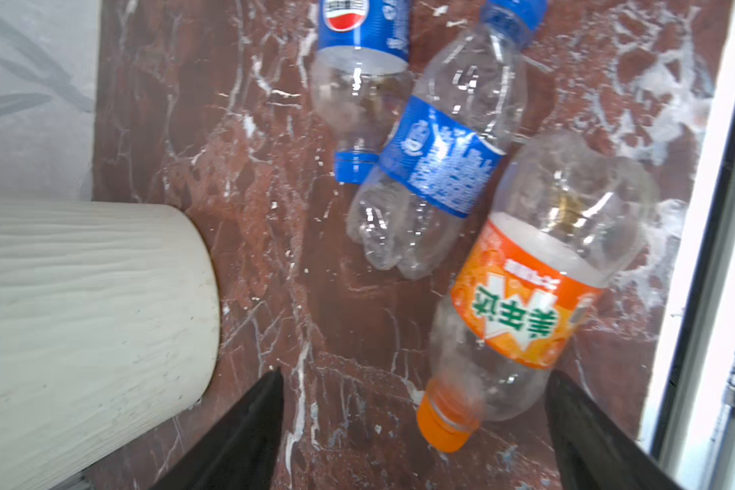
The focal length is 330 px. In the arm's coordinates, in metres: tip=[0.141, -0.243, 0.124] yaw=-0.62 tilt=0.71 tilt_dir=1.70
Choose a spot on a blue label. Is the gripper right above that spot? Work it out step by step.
Blue label: pixel (448, 151)
Spot straight below the gripper: (478, 330)
Error right in the picture ≈ -0.021 m
Error up in the picture ≈ 0.076 m
Picture right, in the arm's axes = (cos(yaw), sin(yaw)) = (cos(-0.62), sin(-0.62)) = (0.814, -0.581)
Picture up, in the arm's axes = (-sin(yaw), cos(yaw)) = (0.581, 0.814)
Move = error right * picture right + error up * picture up = -0.021 * (0.814, -0.581) + 0.076 * (0.581, 0.814) = (0.027, 0.074) m
Target = tip + move = (0.141, -0.243) + (0.027, 0.074) = (0.168, -0.169) m
Distance to move = sqrt(0.027^2 + 0.074^2) = 0.079 m
Lined up (within 0.02 m)? 0.079 >= 0.02, so no
